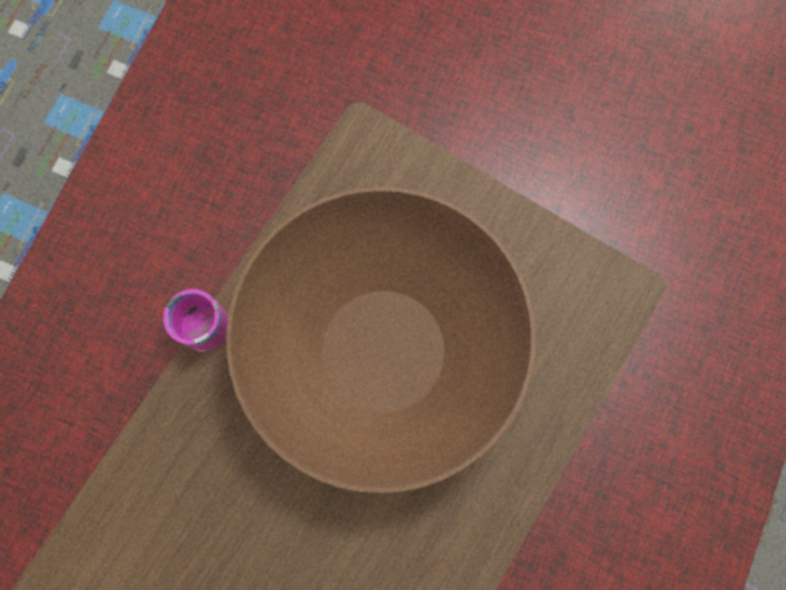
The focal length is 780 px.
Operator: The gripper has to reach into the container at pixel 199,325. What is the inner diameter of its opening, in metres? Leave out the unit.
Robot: 0.04
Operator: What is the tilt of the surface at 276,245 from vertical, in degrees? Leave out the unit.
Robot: 12
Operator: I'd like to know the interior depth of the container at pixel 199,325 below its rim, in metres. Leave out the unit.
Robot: 0.04
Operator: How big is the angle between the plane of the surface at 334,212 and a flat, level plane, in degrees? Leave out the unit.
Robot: 73
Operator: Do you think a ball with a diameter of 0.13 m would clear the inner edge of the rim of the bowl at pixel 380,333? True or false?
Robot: true
